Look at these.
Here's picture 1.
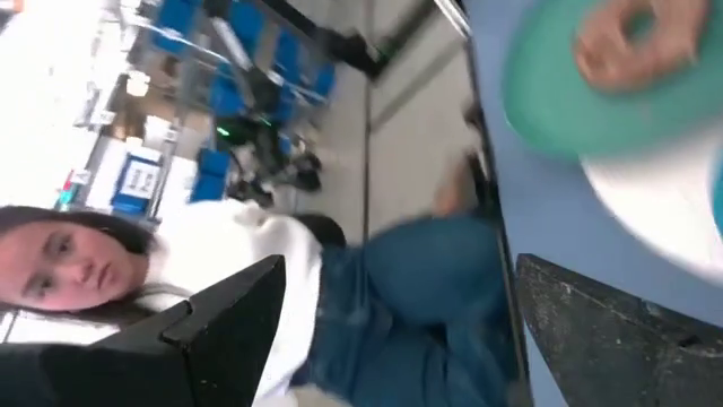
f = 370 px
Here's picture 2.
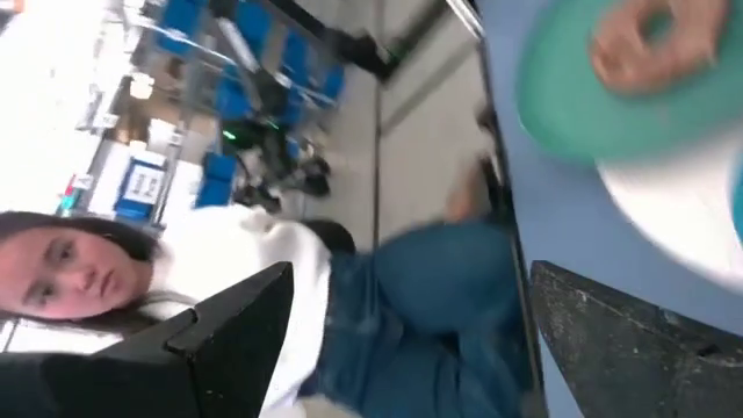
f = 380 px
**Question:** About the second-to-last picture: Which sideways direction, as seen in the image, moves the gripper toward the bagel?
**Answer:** Right.

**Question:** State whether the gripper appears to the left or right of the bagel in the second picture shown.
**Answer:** Left.

